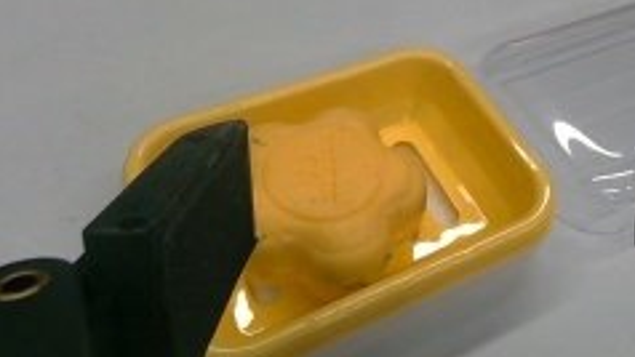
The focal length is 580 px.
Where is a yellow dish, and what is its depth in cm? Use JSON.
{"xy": [489, 211], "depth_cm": 21.5}
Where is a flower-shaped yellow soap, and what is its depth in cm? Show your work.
Position in the image: (337, 185)
Endpoints: (336, 292), (339, 110)
Span in pixels = sqrt((339 - 336)^2 + (292 - 110)^2) = 182 px
Actual span: about 5.9 cm
Depth = focal length * actual span / span in pixels = 580 * 5.9 / 182 = 18.8 cm
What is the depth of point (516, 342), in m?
0.20
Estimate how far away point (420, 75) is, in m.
0.23
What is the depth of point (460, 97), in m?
0.22
